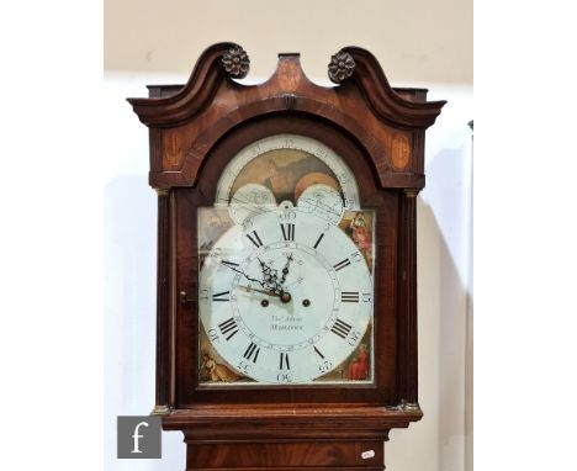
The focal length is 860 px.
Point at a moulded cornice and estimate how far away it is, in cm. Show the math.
Pixel: (217, 74)
Opposite edges: (128, 99), (444, 101)
Size in pixels = √((444 − 128)² + (101 − 99)²) = 316 px
True size ≈ 59.8 cm
Depth = focal length × true size ÷ size in pixels = 860 × 59.8 ÷ 316 = 162.7 cm
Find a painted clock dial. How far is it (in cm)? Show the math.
Pixel: (285, 268)
Opposite edges: (285, 381), (287, 135)
Size in pixels = √((287 − 285)² + (381 − 135)²) = 246 px
True size ≈ 47.6 cm
Depth = focal length × true size ÷ size in pixels = 860 × 47.6 ÷ 246 = 166.4 cm
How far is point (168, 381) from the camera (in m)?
1.631
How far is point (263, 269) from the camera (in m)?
1.668
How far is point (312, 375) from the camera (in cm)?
166.1
